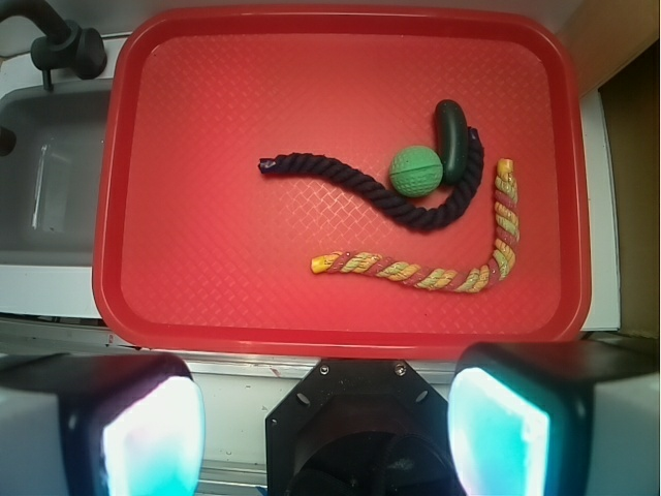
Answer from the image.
Does the green ball surpass 0.055 metres in width? No
What depth does the camera see the grey sink at? A rough figure will do. 0.33 metres
Quick check: how far is the red tray at (x=207, y=207) from the green ball at (x=416, y=172)? A rough figure will do. 0.18 metres
Given the green ball and the red tray, return the one farther from the camera. The red tray
